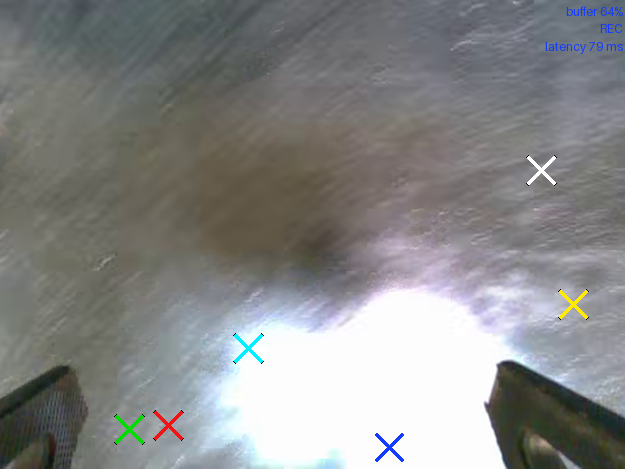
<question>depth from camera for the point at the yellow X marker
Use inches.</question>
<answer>~9.3 inches.</answer>
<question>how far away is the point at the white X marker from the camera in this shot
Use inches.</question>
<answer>~9.3 inches.</answer>
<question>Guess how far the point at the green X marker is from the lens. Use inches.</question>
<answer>~9.4 inches.</answer>
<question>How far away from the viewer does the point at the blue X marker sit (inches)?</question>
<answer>~9.3 inches.</answer>
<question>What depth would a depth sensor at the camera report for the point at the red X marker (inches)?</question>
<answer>~9.4 inches.</answer>
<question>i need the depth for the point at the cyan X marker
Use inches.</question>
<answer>~9.4 inches.</answer>
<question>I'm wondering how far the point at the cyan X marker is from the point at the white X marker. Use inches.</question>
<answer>~7.4 inches.</answer>
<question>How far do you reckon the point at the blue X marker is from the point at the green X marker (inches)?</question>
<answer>~5.9 inches.</answer>
